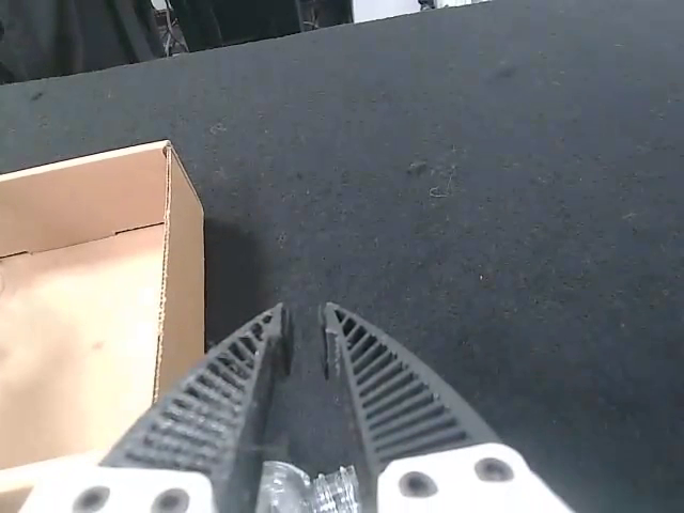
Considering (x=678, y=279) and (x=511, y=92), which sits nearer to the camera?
(x=678, y=279)

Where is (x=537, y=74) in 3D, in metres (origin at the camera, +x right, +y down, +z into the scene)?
(0.132, -0.115, 0.318)

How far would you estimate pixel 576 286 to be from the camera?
218mm

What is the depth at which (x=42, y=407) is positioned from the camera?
0.222 metres

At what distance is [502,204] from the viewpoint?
251 millimetres

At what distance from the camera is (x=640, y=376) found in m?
0.191

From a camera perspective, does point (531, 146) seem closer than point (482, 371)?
No

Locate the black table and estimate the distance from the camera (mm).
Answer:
[502, 160], 271 mm

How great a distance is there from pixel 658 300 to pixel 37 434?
278 millimetres

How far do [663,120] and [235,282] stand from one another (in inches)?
10.05

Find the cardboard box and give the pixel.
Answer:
[183, 246]

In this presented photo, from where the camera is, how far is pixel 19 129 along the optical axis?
351 millimetres

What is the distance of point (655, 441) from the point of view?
0.577ft

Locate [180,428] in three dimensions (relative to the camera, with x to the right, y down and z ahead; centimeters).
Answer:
(-2.9, 3.3, 9.0)

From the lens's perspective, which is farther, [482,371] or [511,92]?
[511,92]

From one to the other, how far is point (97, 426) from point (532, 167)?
9.86 inches

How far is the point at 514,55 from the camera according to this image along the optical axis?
0.336m

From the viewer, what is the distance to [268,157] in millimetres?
295

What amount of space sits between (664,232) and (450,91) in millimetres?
152
